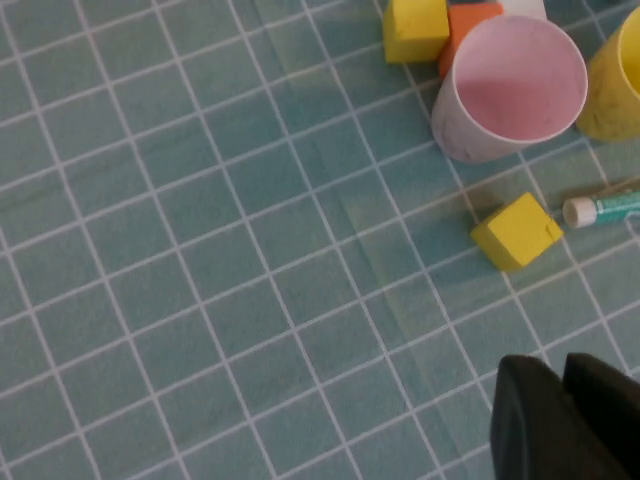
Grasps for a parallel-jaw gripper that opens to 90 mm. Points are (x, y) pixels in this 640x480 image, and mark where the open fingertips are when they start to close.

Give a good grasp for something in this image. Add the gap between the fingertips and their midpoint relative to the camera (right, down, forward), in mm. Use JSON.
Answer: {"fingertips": [[466, 219], [544, 263]], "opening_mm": 58, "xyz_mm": [121, -4, 402]}

